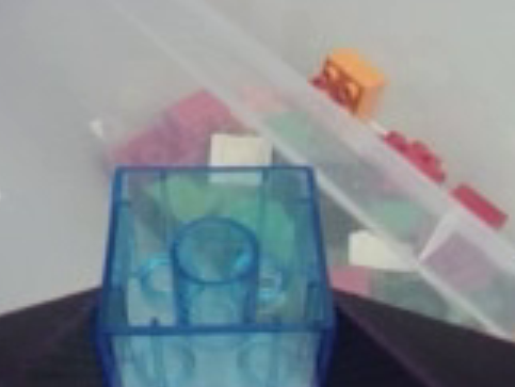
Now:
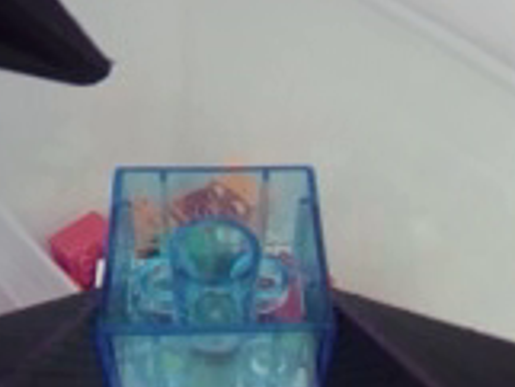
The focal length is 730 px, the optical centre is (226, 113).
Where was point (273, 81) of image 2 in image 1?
out of view
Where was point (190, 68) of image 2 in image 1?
out of view
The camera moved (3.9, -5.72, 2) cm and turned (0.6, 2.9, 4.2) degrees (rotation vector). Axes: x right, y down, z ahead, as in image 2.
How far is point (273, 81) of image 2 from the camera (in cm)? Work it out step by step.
Match in image 1: out of view, so can't triangulate
Estimated depth ≈ 34.9 cm
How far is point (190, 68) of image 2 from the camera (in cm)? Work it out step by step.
Match in image 1: out of view, so can't triangulate
Estimated depth ≈ 38.2 cm
